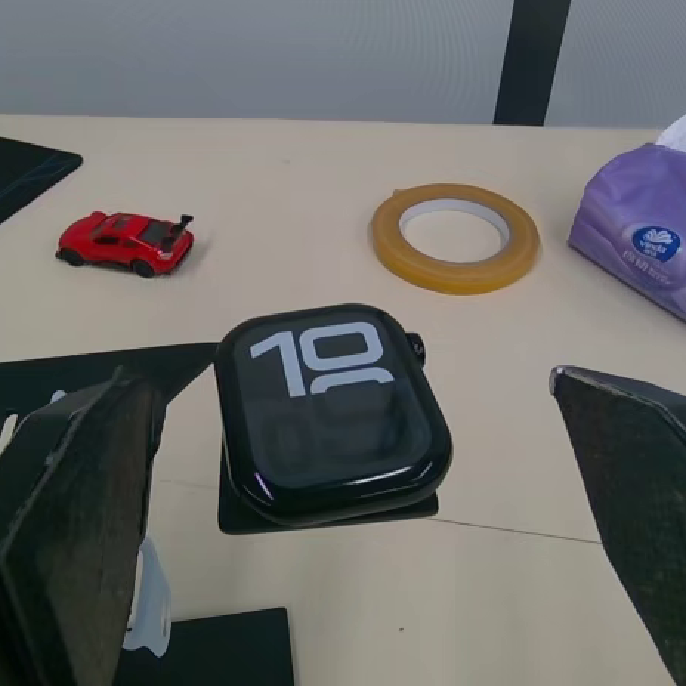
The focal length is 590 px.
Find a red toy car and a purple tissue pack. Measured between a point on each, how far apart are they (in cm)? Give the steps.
Red toy car: at (127, 240), depth ≈ 40.4 cm
Purple tissue pack: at (683, 240), depth ≈ 33.0 cm
Offset in the image plane ≈ 33.9 cm
Depth offset = 40.4 - 33.0 = 7.4 cm
Total distance = √(offset in the image plane² + depth offset²) = √(33.9² + 7.4²) = 34.7 cm
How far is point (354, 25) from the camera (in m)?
0.63
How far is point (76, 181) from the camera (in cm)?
52.2
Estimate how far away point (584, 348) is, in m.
0.34
